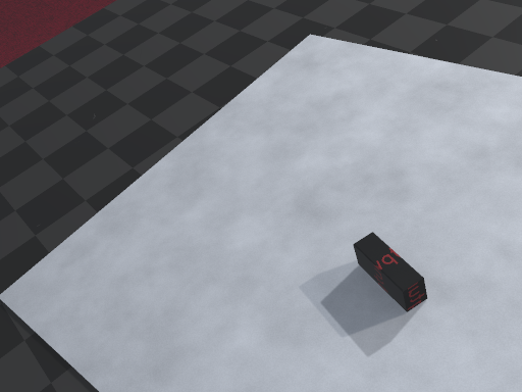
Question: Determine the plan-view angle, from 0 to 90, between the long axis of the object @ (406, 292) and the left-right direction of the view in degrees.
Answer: 61

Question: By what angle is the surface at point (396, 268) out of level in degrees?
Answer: 0

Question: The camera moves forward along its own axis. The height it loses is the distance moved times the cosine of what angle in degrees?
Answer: 50

